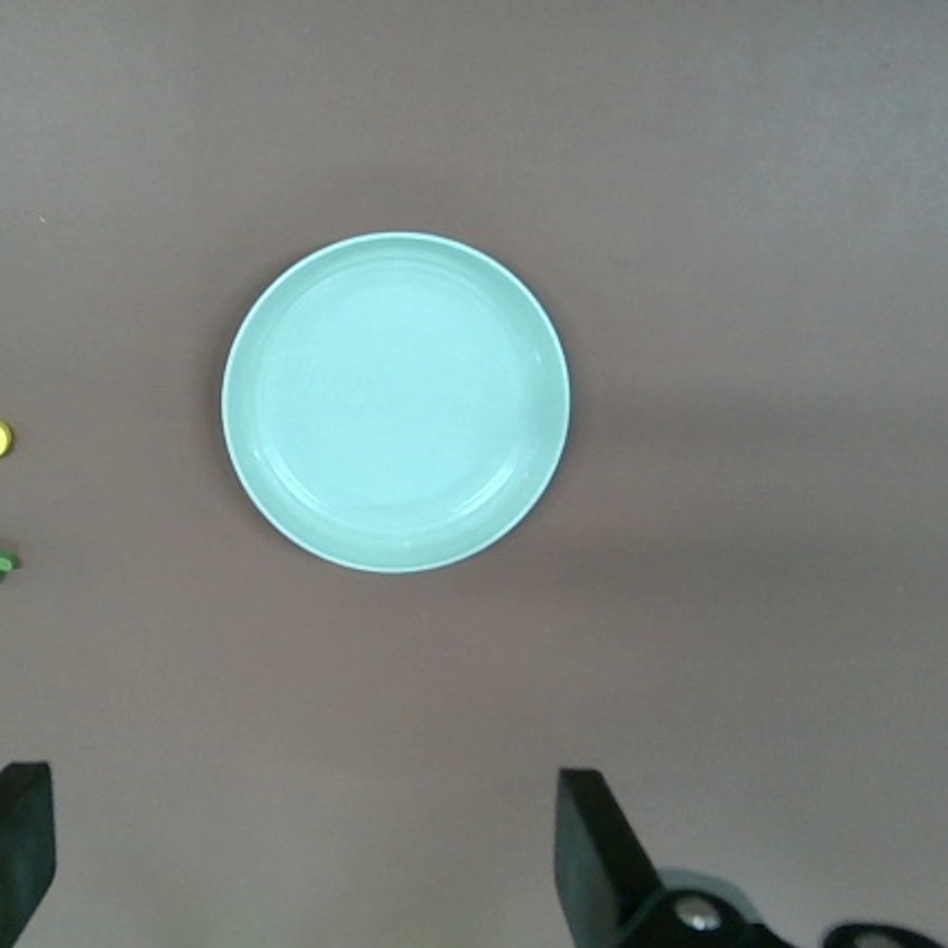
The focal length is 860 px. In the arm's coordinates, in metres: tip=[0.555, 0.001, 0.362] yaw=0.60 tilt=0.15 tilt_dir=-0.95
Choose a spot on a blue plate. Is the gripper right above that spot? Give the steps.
Blue plate: pixel (395, 404)
Where the gripper would land: (342, 417)
Error right in the picture ≈ 0.031 m
Error up in the picture ≈ 0.008 m
Picture right, in the arm's axes = (cos(yaw), sin(yaw)) = (cos(0.60), sin(0.60)) = (0.825, 0.565)
Picture up, in the arm's axes = (-sin(yaw), cos(yaw)) = (-0.565, 0.825)
Move = error right × picture right + error up × picture up = 0.031 × (0.825, 0.565) + 0.008 × (-0.565, 0.825) = (0.021, 0.024) m
Goal = tip + move = (0.555, 0.001) + (0.021, 0.024) = (0.576, 0.025) m
Distance to move = √(0.021² + 0.024²) = 0.032 m
Lined up (within 0.02 m)? 0.032 ≥ 0.02, so no
